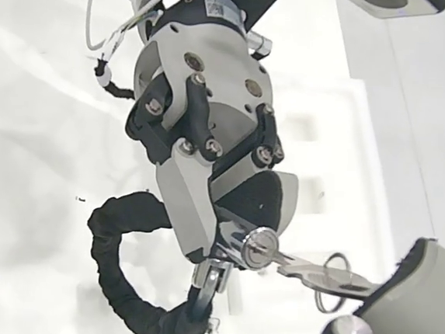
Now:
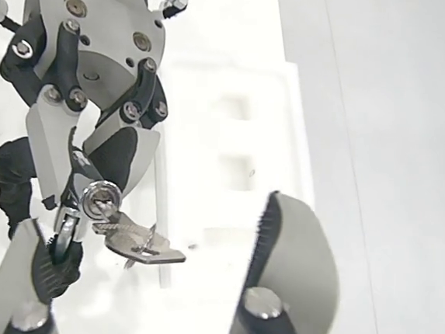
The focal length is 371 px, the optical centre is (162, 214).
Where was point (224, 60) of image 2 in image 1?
[288, 83]
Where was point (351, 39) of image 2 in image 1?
[410, 41]
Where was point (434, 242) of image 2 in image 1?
out of view
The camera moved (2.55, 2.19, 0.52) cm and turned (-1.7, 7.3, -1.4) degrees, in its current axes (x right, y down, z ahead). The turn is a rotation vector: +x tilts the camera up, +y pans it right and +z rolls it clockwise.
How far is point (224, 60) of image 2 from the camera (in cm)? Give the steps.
Same point in image 1: (288, 83)
Lens distortion: small
With the camera's turn undone = (288, 83) rotated by (1.7, -7.3, 1.4) degrees = (241, 78)
Disparity in y = 78 - 60 = 18 px
Pixels from centre = 78 - 214 = -136 px
Depth = (focal length × move down - pixels from centre × move ahead) / disparity = (371 × 2.19 - (-136) × 0.52) / 18 = (812.49 - (-70.72)) / 18 = 883.21 / 18 = 49.1 cm
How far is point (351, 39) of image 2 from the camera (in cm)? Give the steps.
Same point in image 1: (410, 41)
Lens distortion: too large to triangulate
Depth by eye ≈ 138.4 cm
